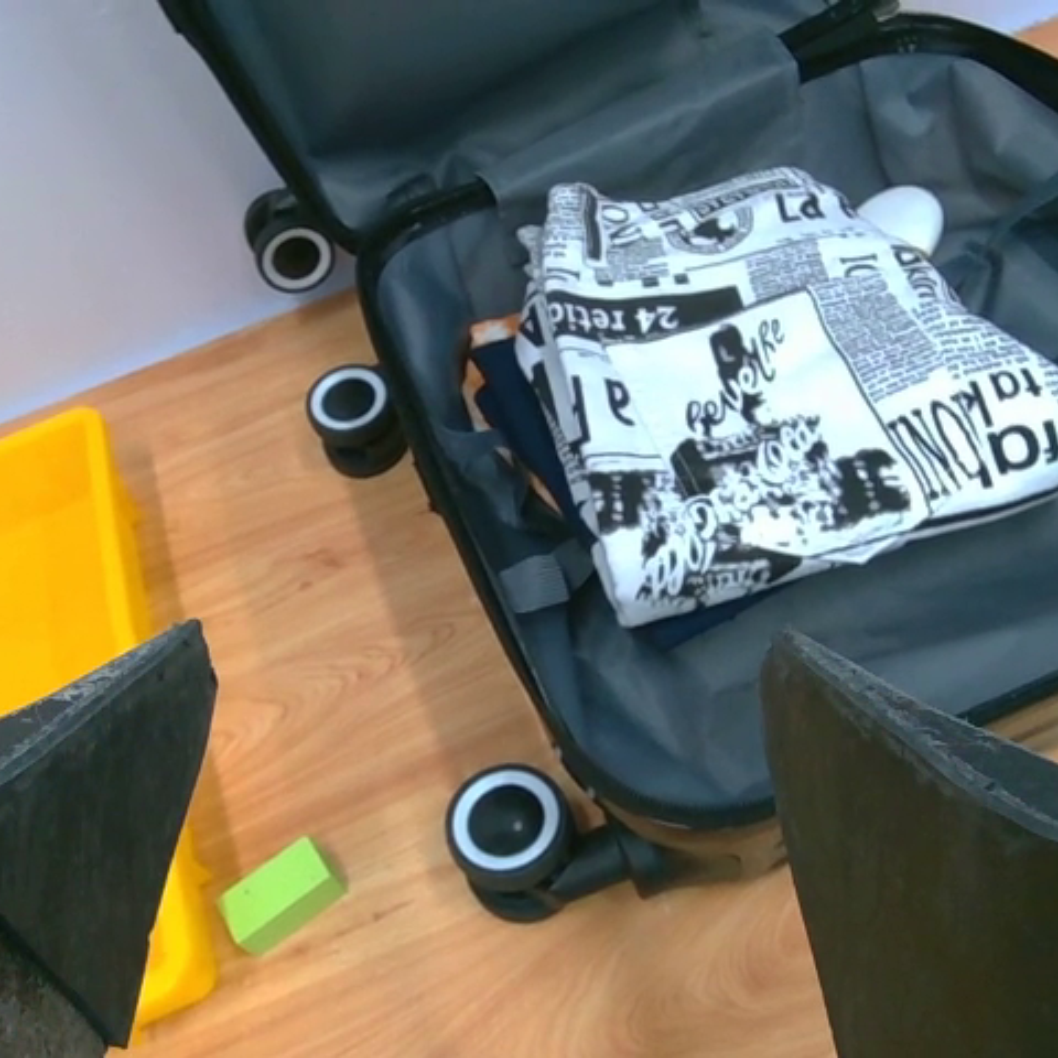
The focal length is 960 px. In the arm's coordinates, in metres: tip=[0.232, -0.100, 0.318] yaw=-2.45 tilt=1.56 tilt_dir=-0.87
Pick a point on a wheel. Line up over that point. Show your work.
Wheel: pixel (512, 816)
Where the gripper would land: (646, 1039)
Offset right in the picture ≈ -0.045 m
Offset up in the picture ≈ 0.077 m
Picture right, in the arm's axes = (cos(yaw), sin(yaw)) = (cos(-2.45), sin(-2.45)) = (-0.770, -0.638)
Picture up, in the arm's axes = (-sin(yaw), cos(yaw)) = (0.638, -0.770)
Move = offset right · picture right + offset up · picture up = -0.045 · (-0.770, -0.638) + 0.077 · (0.638, -0.770) = (0.084, -0.031) m
Target = tip + move = (0.232, -0.100) + (0.084, -0.031) = (0.316, -0.131) m
Distance to move = √(0.084² + (-0.031)²) = 0.090 m
Lined up before moving (within 0.02 m)? 0.090 ≥ 0.02, so no
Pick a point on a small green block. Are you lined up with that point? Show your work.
Small green block: pixel (292, 887)
Where the gripper would land: (646, 1039)
Offset right in the picture ≈ -0.151 m
Offset up in the picture ≈ 0.062 m
Picture right, in the arm's axes = (cos(yaw), sin(yaw)) = (cos(-2.45), sin(-2.45)) = (-0.770, -0.638)
Picture up, in the arm's axes = (-sin(yaw), cos(yaw)) = (0.638, -0.770)
Move = offset right · picture right + offset up · picture up = -0.151 · (-0.770, -0.638) + 0.062 · (0.638, -0.770) = (0.156, 0.049) m
Target = tip + move = (0.232, -0.100) + (0.156, 0.049) = (0.388, -0.051) m
Distance to move = √(0.156² + 0.049²) = 0.164 m
Lined up (within 0.02 m)? 0.164 ≥ 0.02, so no
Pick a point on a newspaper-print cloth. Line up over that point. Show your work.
Newspaper-print cloth: pixel (803, 419)
Where the gripper would land: (646, 1039)
Offset right in the picture ≈ 0.101 m
Offset up in the picture ≈ 0.233 m
Picture right, in the arm's axes = (cos(yaw), sin(yaw)) = (cos(-2.45), sin(-2.45)) = (-0.770, -0.638)
Picture up, in the arm's axes = (-sin(yaw), cos(yaw)) = (0.638, -0.770)
Move = offset right · picture right + offset up · picture up = 0.101 · (-0.770, -0.638) + 0.233 · (0.638, -0.770) = (0.071, -0.244) m
Target = tip + move = (0.232, -0.100) + (0.071, -0.244) = (0.303, -0.344) m
Distance to move = √(0.071² + (-0.244)²) = 0.254 m
Lined up before moving (within 0.02 m)? 0.254 ≥ 0.02, so no
